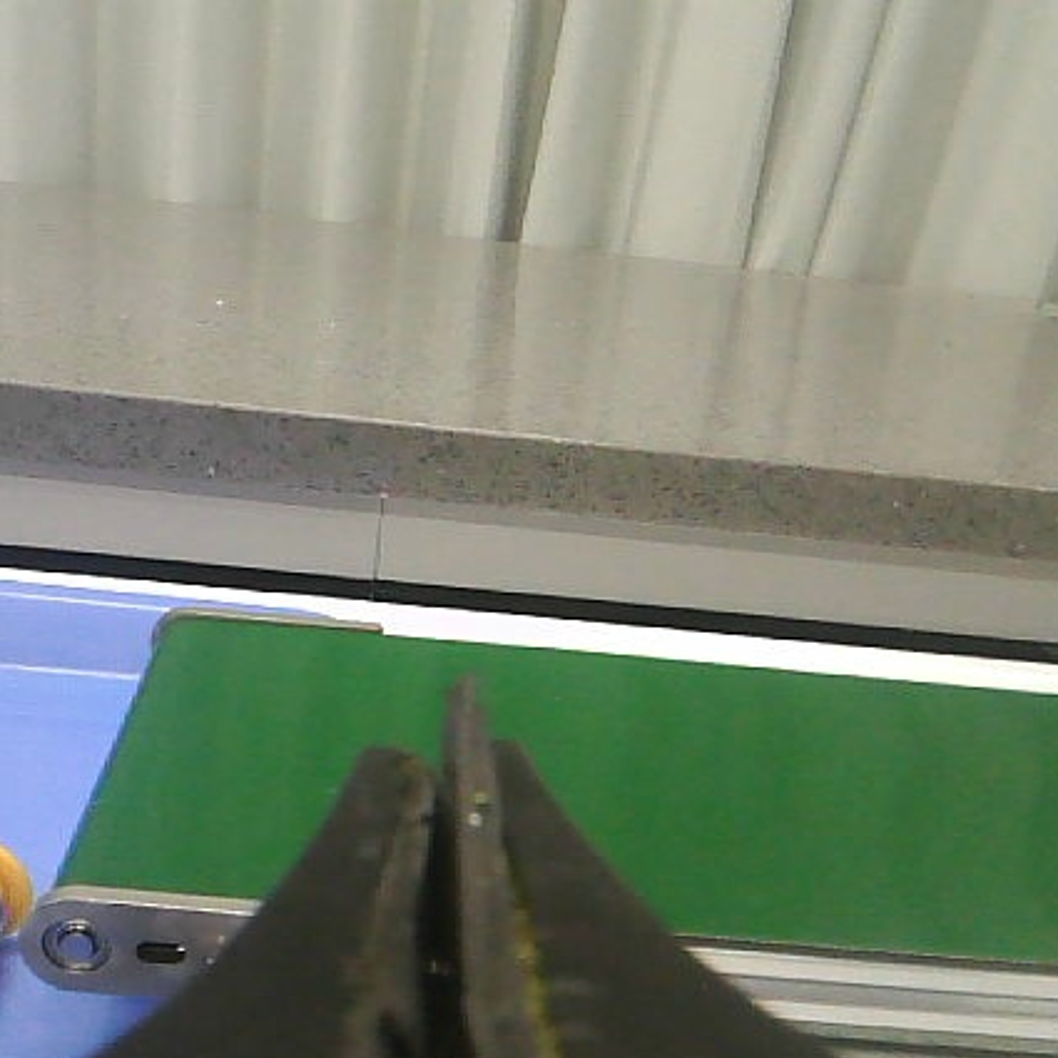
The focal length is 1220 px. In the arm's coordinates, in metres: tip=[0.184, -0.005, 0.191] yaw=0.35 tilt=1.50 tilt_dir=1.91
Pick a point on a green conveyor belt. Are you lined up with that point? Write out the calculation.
Green conveyor belt: at (685, 785)
Going straight down, the gripper lands: below the picture
Offset right in the picture: about 0.094 m
Offset up in the picture: about 0.208 m
Picture right, in the arm's axes = (cos(yaw), sin(yaw)) = (cos(0.35), sin(0.35)) = (0.939, 0.343)
Picture up, in the arm's axes = (-sin(yaw), cos(yaw)) = (-0.343, 0.939)
Move = offset right * picture right + offset up * picture up = 0.094 * (0.939, 0.343) + 0.208 * (-0.343, 0.939) = (0.017, 0.228) m
Goal = tip + move = (0.184, -0.005) + (0.017, 0.228) = (0.201, 0.223) m
Distance to move = sqrt(0.017^2 + 0.228^2) = 0.229 m
Lined up (within 0.02 m)? 0.229 >= 0.02, so no
